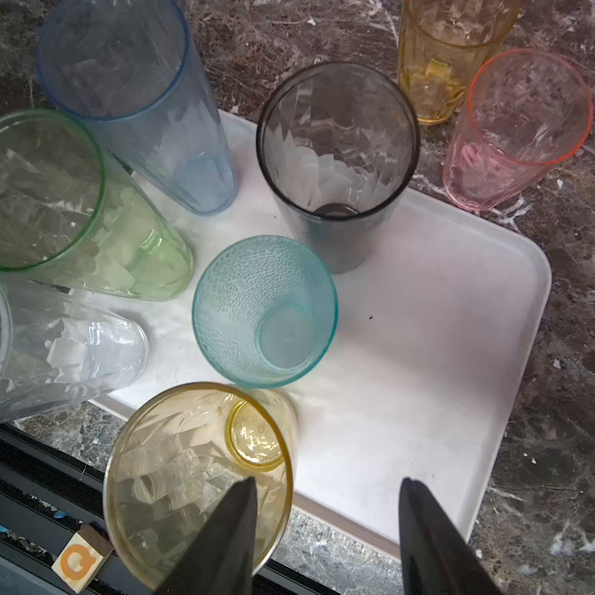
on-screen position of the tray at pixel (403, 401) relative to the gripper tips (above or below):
above
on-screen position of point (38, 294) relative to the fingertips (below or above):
above
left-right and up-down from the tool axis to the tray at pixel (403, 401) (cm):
right 6.5; down 10.7
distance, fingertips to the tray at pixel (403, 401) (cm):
20.2
